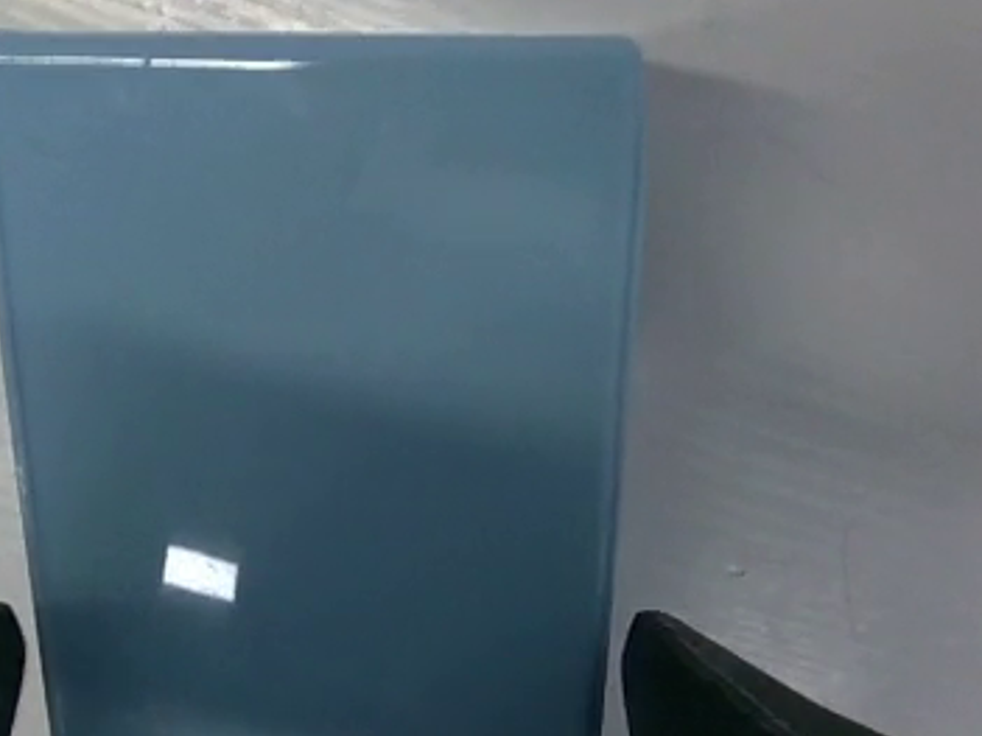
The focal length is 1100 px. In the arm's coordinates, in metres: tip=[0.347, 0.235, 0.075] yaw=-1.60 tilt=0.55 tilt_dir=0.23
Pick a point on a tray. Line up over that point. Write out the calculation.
Tray: pixel (309, 390)
Spot straight below the gripper: (317, 633)
Error right in the picture ≈ 0.001 m
Error up in the picture ≈ 0.036 m
Picture right, in the arm's axes = (cos(yaw), sin(yaw)) = (cos(-1.60), sin(-1.60)) = (-0.029, -1.000)
Picture up, in the arm's axes = (-sin(yaw), cos(yaw)) = (1.000, -0.029)
Move = error right · picture right + error up · picture up = 0.001 · (-0.029, -1.000) + 0.036 · (1.000, -0.029) = (0.036, -0.002) m
Target = tip + move = (0.347, 0.235) + (0.036, -0.002) = (0.383, 0.233) m
Distance to move = √(0.036² + (-0.002)²) = 0.036 m
Lined up to begin with (within 0.02 m)? 0.036 ≥ 0.02, so no
